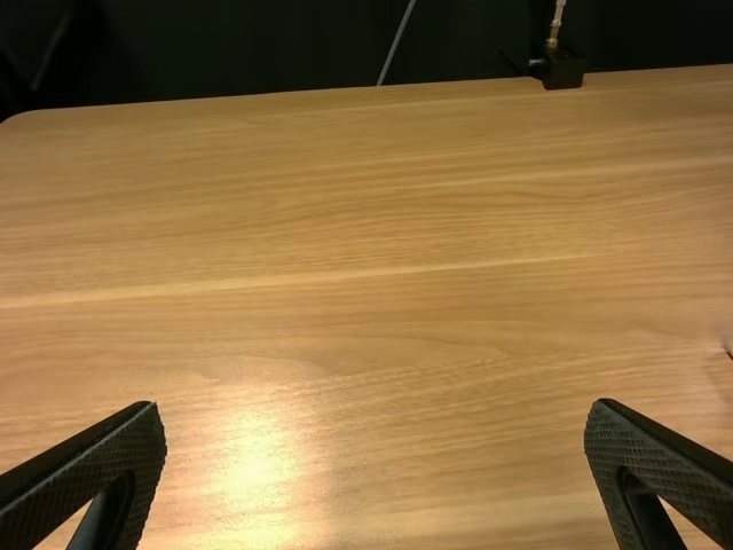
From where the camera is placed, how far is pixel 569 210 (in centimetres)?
36.1

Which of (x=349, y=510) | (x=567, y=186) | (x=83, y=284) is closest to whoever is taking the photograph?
(x=349, y=510)

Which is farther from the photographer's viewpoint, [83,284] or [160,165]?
[160,165]

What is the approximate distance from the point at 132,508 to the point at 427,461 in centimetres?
16.7

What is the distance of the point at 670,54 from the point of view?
633mm

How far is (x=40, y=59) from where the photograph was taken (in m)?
0.549

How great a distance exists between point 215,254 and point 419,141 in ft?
0.782

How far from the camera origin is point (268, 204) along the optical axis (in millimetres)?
382

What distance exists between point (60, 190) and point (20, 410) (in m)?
0.248

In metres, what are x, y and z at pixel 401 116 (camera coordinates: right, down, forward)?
(0.035, -0.176, 0.503)

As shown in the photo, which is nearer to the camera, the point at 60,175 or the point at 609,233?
the point at 609,233

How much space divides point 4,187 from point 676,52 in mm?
845

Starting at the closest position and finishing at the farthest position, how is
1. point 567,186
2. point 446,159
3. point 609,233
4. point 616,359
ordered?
1. point 616,359
2. point 609,233
3. point 567,186
4. point 446,159

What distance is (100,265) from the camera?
33.1cm

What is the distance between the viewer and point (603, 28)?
1.945 ft

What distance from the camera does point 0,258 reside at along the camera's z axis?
0.341 metres

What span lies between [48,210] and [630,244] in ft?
1.570

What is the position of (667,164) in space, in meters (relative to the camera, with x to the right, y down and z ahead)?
(0.273, -0.100, 0.409)

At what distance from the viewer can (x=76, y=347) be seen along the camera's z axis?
0.274 meters

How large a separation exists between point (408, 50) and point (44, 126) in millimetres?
456

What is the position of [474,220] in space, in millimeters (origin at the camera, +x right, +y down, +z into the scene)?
(82, -41, 355)

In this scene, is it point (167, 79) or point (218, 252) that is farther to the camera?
point (167, 79)

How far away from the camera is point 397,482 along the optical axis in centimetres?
20.6
